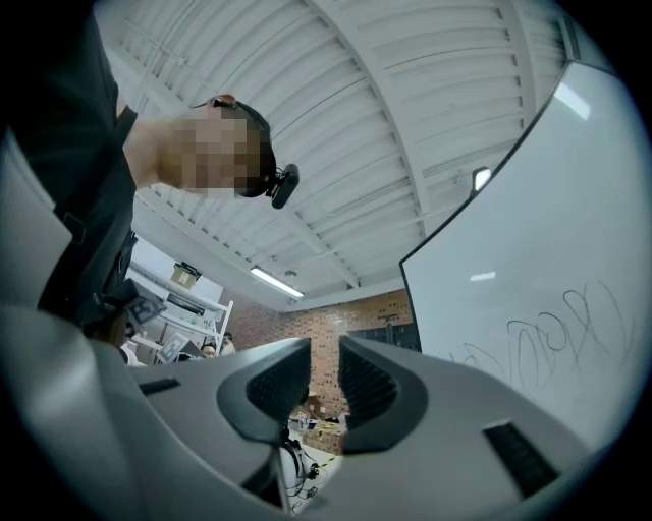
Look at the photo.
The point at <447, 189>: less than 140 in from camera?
Yes.

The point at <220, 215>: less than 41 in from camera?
No.

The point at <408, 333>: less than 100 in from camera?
Yes.

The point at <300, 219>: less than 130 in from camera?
Yes.

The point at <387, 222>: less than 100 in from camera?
Yes.

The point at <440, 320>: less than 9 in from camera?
No.

